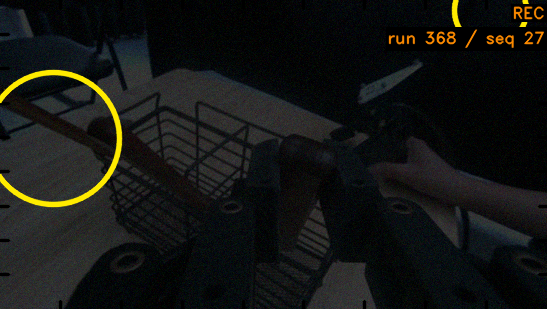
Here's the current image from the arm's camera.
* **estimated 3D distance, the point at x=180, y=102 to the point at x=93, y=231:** 29.6 centimetres.
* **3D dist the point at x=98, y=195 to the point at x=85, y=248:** 7.4 centimetres.
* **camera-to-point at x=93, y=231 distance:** 30.1 centimetres.
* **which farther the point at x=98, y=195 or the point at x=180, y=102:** The point at x=180, y=102.
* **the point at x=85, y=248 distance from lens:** 28.6 centimetres.
